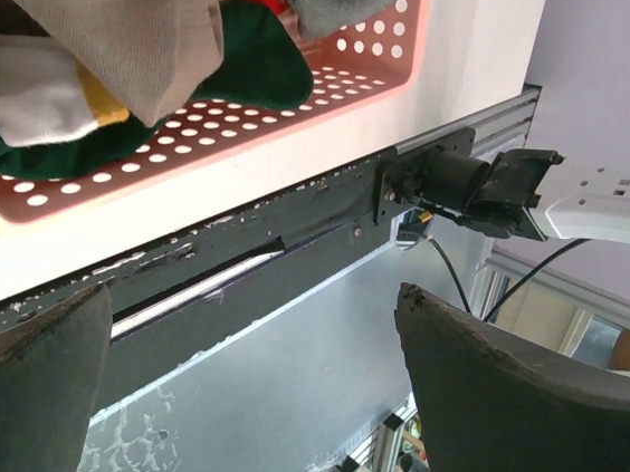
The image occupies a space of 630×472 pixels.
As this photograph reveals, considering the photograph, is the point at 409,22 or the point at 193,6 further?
the point at 409,22

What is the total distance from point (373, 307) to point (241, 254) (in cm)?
27.5

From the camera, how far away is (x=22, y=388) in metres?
0.086

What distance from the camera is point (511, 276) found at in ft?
2.983

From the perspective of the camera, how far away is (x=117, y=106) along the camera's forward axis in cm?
18.9

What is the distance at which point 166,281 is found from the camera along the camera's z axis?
352 mm

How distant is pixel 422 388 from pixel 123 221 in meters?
0.239

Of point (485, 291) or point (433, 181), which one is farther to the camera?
point (485, 291)

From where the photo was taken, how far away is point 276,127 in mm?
265

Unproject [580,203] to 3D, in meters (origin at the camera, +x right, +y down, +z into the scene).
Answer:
(0.226, -0.028, 0.440)

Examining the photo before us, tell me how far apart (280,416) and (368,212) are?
257 millimetres

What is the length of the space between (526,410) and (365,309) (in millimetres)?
538

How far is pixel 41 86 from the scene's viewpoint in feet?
0.577

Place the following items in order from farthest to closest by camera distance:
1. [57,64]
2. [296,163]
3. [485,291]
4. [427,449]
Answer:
[485,291], [296,163], [57,64], [427,449]

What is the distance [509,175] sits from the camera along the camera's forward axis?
1.630ft

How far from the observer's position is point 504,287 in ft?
3.353

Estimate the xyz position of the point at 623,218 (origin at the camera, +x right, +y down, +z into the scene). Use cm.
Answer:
(24.4, -1.4, 41.2)

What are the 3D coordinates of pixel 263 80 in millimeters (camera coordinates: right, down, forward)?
(-29, -85, 261)

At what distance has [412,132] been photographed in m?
0.542

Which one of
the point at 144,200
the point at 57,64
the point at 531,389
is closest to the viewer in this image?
the point at 531,389

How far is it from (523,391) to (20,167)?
188 mm

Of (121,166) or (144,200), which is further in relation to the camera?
(144,200)

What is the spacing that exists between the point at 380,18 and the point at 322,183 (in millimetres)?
156
